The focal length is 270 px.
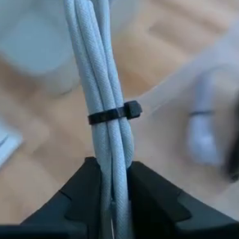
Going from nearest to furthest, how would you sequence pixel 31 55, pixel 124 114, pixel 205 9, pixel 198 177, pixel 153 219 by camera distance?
pixel 153 219
pixel 124 114
pixel 198 177
pixel 31 55
pixel 205 9

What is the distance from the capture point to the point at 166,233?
64 millimetres

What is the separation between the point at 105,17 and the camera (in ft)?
0.32

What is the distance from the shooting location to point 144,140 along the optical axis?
1.028ft

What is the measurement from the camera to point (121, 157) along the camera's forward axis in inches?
3.57

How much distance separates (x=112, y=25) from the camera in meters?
0.32

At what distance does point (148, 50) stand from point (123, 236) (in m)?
0.29

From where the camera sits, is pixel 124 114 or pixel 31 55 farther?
pixel 31 55

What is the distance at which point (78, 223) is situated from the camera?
5.8 centimetres

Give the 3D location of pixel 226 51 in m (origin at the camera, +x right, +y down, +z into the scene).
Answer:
(0.132, -0.084, 0.350)

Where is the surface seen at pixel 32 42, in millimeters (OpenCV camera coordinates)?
(-116, -103, 344)

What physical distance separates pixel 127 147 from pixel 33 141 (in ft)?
0.78

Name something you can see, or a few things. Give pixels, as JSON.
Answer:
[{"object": "black tie", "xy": [111, 115]}, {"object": "bundled white cord", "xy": [97, 64]}]

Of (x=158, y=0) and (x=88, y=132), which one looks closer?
(x=88, y=132)

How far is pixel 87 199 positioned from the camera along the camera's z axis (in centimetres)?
6.9

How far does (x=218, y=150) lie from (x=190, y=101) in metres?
0.06

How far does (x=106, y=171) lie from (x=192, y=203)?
0.102 feet

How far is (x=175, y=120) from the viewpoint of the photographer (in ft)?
1.05
